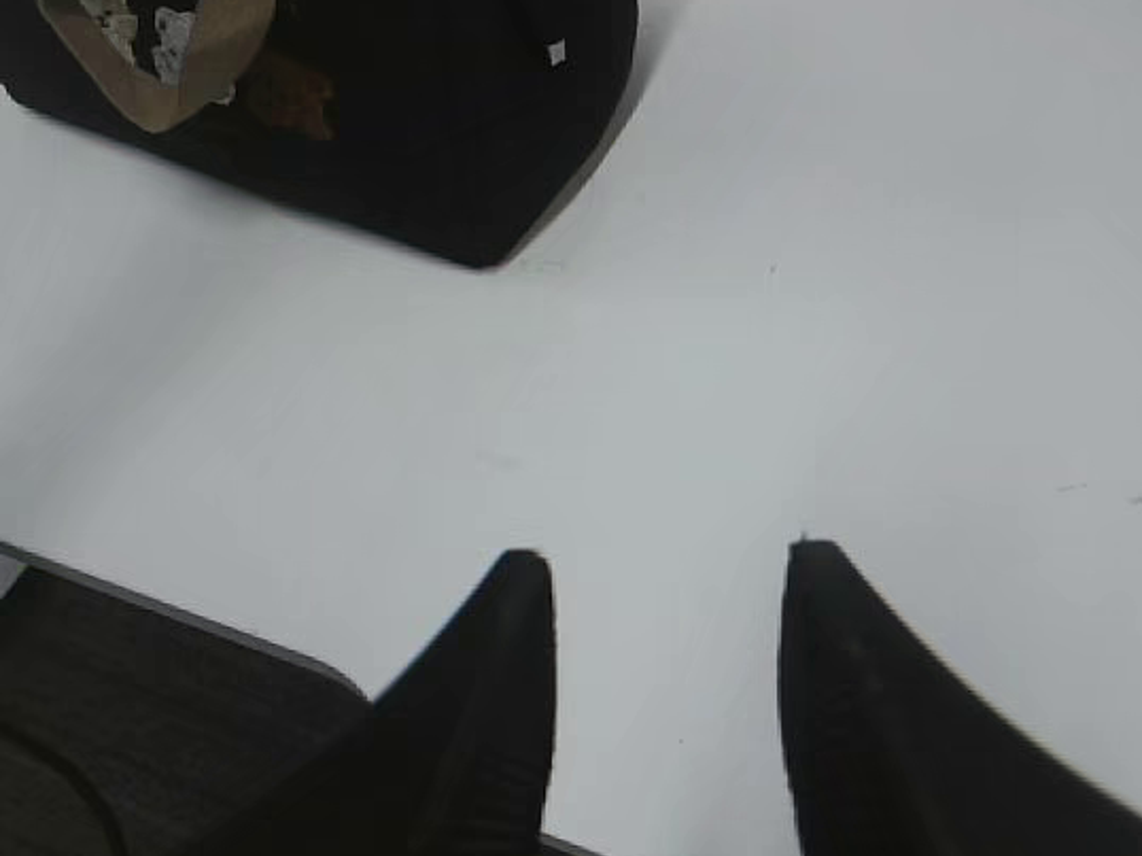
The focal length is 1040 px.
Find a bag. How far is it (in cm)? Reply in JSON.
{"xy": [425, 83], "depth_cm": 38.9}
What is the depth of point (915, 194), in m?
0.471
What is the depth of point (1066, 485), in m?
0.386
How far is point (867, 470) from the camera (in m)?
0.387
